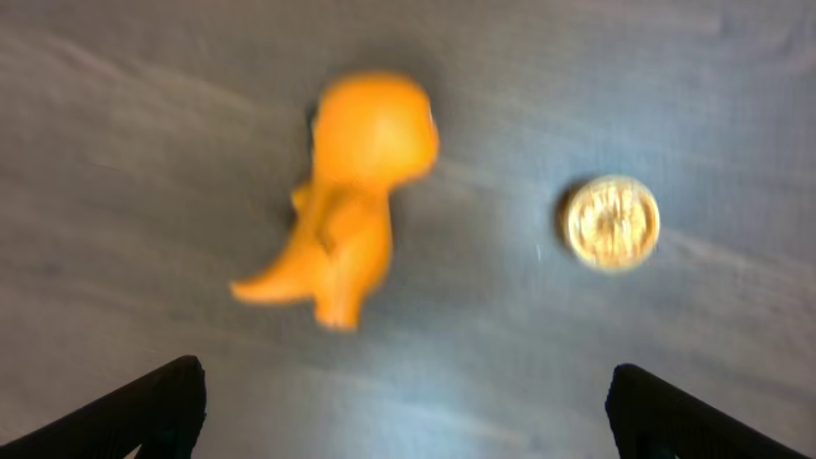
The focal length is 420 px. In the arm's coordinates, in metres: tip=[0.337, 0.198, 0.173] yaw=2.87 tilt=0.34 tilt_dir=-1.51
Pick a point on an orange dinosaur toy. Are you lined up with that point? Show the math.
Orange dinosaur toy: at (351, 203)
Going straight down, the gripper lands at: (439, 247)
Gap right in the picture ≈ -0.047 m
Gap up in the picture ≈ 0.031 m
Picture right, in the arm's axes = (cos(yaw), sin(yaw)) = (cos(2.87), sin(2.87)) = (-0.963, 0.268)
Picture up, in the arm's axes = (-sin(yaw), cos(yaw)) = (-0.268, -0.963)
Move = gap right * picture right + gap up * picture up = -0.047 * (-0.963, 0.268) + 0.031 * (-0.268, -0.963) = (0.037, -0.042) m
Goal = tip + move = (0.337, 0.198) + (0.037, -0.042) = (0.374, 0.156) m
Length of the move = sqrt(0.037^2 + (-0.042)^2) = 0.056 m
Lined up (within 0.02 m)? 0.056 >= 0.02, so no
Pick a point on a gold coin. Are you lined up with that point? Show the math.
Gold coin: at (612, 223)
Going straight down, the gripper lands at: (439, 247)
Gap right in the picture ≈ 0.099 m
Gap up in the picture ≈ 0.020 m
Picture right, in the arm's axes = (cos(yaw), sin(yaw)) = (cos(2.87), sin(2.87)) = (-0.963, 0.268)
Picture up, in the arm's axes = (-sin(yaw), cos(yaw)) = (-0.268, -0.963)
Move = gap right * picture right + gap up * picture up = 0.099 * (-0.963, 0.268) + 0.020 * (-0.268, -0.963) = (-0.101, 0.007) m
Goal = tip + move = (0.337, 0.198) + (-0.101, 0.007) = (0.236, 0.205) m
Length of the move = sqrt((-0.101)^2 + 0.007^2) = 0.101 m
Lined up (within 0.02 m)? 0.101 >= 0.02, so no
